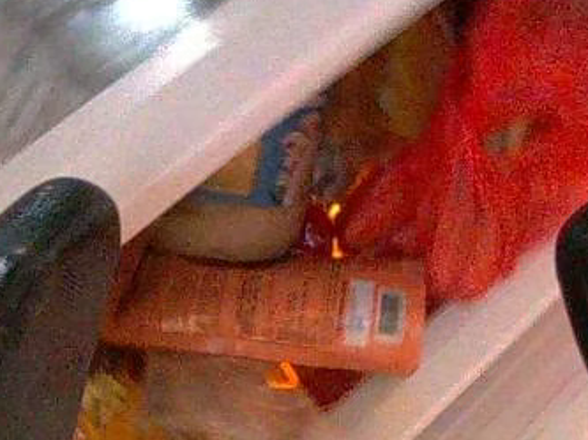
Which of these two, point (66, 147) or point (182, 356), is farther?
point (182, 356)

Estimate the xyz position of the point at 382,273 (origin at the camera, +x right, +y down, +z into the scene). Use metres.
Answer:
(0.036, 0.021, 0.292)

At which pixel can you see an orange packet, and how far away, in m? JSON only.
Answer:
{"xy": [271, 311], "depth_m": 0.286}

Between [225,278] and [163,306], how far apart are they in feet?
0.087

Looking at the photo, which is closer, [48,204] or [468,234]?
[48,204]

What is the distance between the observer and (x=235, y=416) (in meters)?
0.289

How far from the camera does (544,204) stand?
28.4 centimetres

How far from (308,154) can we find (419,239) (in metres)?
0.058

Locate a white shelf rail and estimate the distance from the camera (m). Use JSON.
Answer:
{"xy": [308, 25], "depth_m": 0.140}

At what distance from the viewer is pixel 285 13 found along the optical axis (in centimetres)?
14.0

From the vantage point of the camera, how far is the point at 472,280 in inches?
11.76

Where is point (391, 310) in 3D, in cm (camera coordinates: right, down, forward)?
(3.9, 3.5, 28.8)

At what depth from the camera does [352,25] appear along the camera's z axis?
140 mm

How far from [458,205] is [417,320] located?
1.90 inches

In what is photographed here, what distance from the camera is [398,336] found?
0.937ft

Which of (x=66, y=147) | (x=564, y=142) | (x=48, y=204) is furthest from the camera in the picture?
(x=564, y=142)

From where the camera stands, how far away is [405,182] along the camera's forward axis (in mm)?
290

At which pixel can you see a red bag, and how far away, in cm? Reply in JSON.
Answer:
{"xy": [557, 115], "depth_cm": 26.6}

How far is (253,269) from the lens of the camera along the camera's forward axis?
29.3 cm
